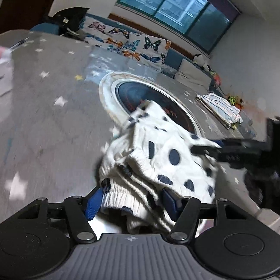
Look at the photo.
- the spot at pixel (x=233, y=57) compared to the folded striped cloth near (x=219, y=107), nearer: the folded striped cloth near (x=219, y=107)
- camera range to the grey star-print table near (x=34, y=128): 0.6 ft
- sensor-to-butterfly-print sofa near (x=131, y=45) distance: 5.6 ft
